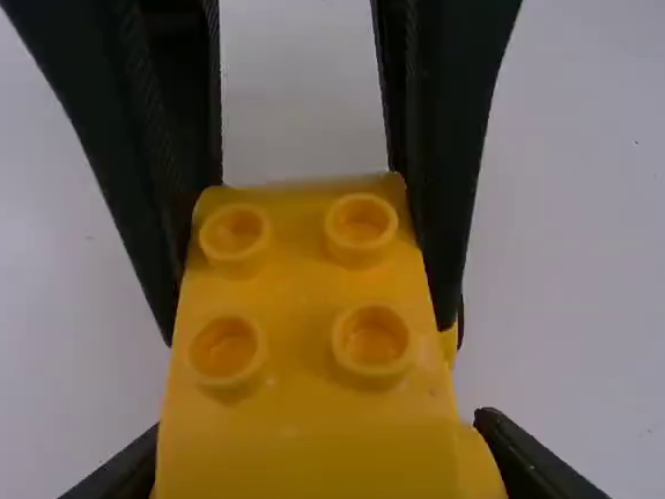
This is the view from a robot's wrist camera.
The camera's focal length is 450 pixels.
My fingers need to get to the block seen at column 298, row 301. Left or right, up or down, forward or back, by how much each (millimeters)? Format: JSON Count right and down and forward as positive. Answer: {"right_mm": -5, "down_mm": -40, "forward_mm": -14}
